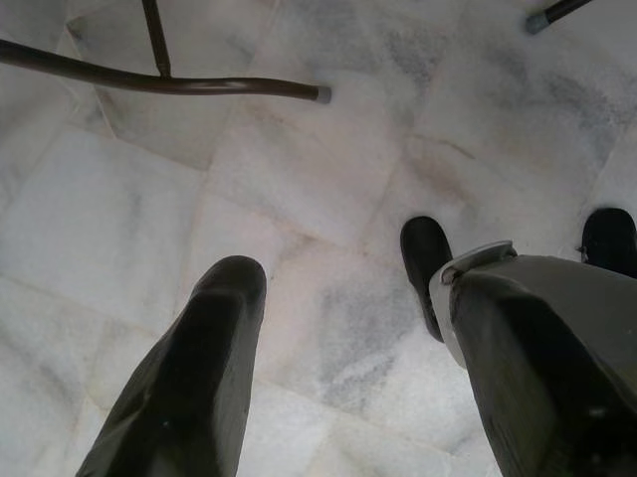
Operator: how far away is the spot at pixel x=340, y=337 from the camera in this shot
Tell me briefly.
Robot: Estimated at 628 mm.
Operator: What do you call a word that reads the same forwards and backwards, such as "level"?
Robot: A palindrome
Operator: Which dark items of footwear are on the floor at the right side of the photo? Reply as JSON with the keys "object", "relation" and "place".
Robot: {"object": "black shoes", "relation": "on", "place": "floor"}
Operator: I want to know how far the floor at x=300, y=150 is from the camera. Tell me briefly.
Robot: That's 620 mm.
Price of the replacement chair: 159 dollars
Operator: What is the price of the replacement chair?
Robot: The replacement chair costs 159 dollars.
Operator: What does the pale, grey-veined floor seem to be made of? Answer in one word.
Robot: Marble
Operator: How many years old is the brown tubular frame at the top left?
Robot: Can't tell from the photo
